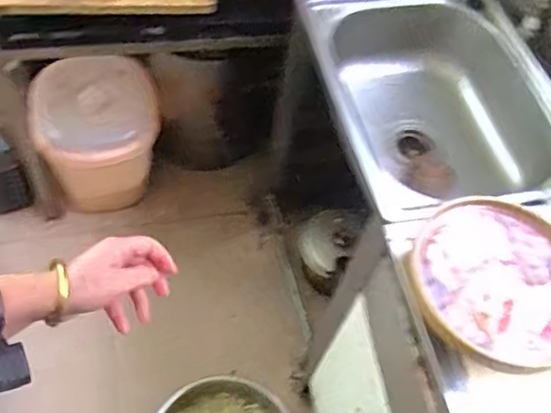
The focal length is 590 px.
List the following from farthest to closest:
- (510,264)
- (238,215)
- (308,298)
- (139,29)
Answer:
(238,215) → (308,298) → (139,29) → (510,264)

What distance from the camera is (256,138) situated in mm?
1656

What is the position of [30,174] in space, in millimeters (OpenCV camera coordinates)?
(-625, -83, 1492)

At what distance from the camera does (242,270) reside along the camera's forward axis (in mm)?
1720

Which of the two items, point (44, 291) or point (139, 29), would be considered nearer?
point (44, 291)

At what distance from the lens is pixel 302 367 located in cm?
152.7

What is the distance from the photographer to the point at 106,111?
1.426 meters

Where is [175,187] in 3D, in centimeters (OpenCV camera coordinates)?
(-29.5, -5.6, 173.2)

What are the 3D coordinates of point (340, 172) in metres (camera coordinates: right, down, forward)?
(0.174, -0.093, 1.610)

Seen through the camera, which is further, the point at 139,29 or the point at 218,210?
the point at 218,210

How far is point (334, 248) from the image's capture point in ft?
5.166

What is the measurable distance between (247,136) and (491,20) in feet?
2.365

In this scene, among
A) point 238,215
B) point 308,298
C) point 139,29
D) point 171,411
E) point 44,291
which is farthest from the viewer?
point 238,215

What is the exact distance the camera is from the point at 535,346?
2.354 ft

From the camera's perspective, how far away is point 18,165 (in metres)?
1.486

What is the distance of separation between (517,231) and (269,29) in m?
0.648

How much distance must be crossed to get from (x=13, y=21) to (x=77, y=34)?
0.391ft

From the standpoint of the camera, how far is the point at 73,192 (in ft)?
5.111

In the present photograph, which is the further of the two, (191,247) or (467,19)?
(191,247)

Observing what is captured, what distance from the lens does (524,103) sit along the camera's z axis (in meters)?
1.154

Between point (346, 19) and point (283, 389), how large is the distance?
925 millimetres

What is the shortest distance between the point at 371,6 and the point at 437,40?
17.6 centimetres

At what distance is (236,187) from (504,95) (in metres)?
0.804
